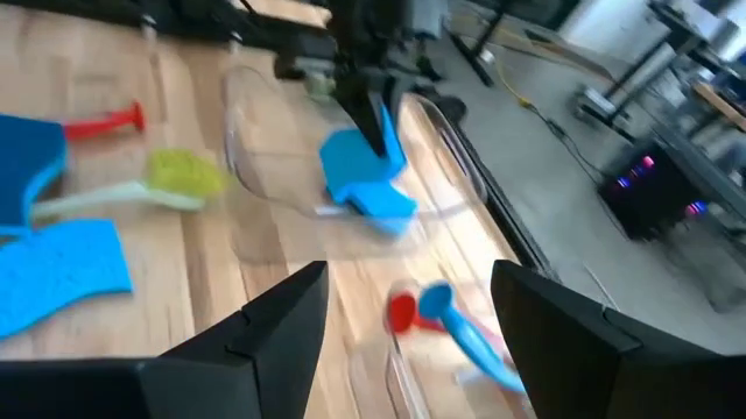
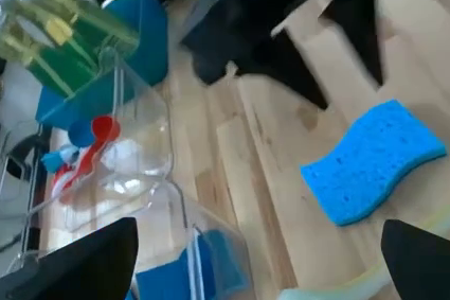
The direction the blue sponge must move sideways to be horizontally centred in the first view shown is right.
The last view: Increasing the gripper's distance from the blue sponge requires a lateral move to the left.
